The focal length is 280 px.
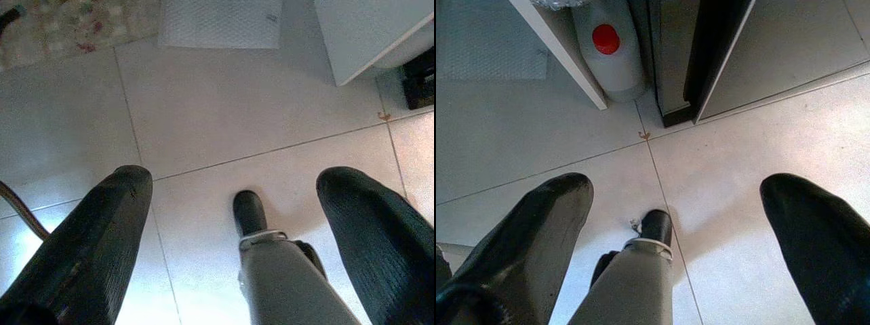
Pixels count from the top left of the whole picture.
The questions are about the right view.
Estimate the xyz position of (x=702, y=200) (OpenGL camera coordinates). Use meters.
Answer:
(0.109, -0.096, -0.649)

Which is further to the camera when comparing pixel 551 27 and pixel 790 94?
pixel 790 94

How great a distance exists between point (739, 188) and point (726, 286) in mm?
224

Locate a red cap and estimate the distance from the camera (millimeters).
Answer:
(609,48), 463 millimeters

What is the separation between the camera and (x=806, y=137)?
2.162 feet

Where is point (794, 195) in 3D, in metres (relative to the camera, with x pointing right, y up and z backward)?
(0.042, -0.011, -0.084)

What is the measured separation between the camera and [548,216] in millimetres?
69

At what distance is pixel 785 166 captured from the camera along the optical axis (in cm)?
65.4

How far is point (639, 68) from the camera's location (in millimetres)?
538

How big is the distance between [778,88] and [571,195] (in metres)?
0.693

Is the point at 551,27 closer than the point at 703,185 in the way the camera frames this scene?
Yes

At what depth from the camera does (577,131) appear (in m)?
0.680

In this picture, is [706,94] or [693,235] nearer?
[706,94]

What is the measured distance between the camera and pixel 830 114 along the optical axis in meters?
0.663

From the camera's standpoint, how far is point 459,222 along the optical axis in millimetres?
675

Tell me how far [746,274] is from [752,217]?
12.9 centimetres

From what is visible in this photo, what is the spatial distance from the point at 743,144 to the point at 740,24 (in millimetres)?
432

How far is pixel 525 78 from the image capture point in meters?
0.691
